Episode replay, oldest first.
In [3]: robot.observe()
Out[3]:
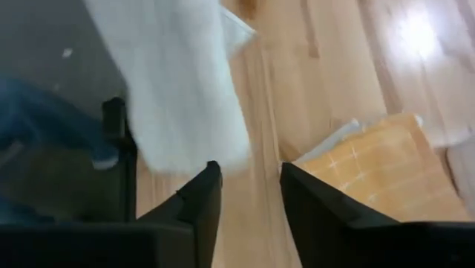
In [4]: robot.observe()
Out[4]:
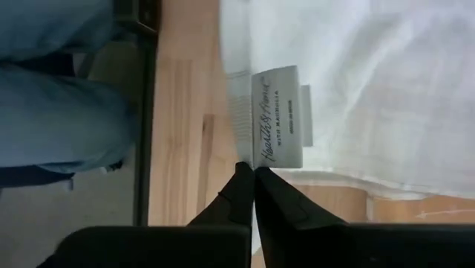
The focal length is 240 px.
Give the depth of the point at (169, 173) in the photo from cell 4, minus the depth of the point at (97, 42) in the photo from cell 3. -2.8 inches
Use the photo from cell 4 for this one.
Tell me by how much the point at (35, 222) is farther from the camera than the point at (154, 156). 36.2 inches
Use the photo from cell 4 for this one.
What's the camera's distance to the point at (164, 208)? 12.2 inches
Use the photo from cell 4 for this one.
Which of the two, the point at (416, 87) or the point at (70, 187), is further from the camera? The point at (70, 187)
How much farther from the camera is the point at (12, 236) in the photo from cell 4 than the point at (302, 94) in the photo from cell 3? 34.0 inches
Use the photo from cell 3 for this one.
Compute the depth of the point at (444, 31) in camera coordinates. 17.2 inches
